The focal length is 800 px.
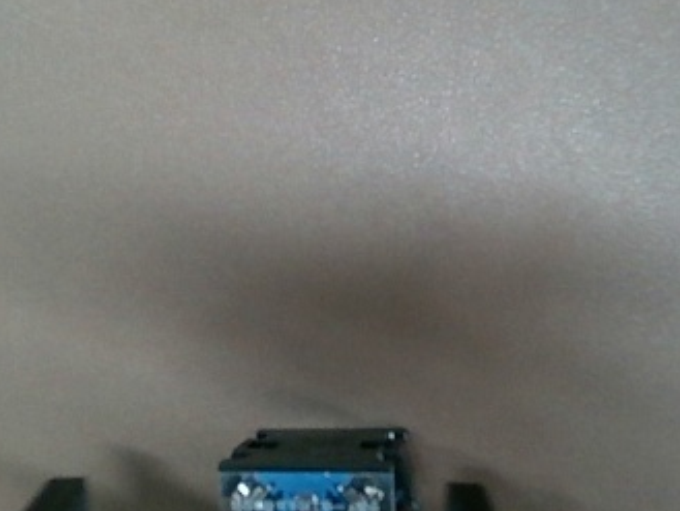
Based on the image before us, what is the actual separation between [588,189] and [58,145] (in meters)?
0.113

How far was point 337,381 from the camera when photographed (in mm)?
169

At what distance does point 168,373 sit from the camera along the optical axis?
6.88 inches

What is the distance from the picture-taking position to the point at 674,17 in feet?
0.504

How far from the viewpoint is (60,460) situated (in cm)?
18.0

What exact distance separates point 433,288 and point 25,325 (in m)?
0.091

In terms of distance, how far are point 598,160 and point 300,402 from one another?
0.078 metres

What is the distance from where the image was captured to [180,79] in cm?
17.0

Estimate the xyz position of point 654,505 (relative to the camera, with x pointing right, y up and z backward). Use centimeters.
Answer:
(6.2, -5.0, -16.1)

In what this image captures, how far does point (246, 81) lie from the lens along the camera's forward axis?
16.7 cm

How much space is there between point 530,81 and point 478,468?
3.11 inches

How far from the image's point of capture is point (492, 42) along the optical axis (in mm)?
159

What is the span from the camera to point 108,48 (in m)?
0.172

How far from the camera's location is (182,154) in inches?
6.72

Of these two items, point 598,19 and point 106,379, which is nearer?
point 598,19

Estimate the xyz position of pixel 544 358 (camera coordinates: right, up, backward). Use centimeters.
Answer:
(4.1, -2.1, -16.2)

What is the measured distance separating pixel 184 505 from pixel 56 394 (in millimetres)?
38

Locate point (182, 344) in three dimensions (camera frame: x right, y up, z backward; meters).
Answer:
(-0.034, -0.019, -0.174)

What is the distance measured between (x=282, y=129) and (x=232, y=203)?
19 mm
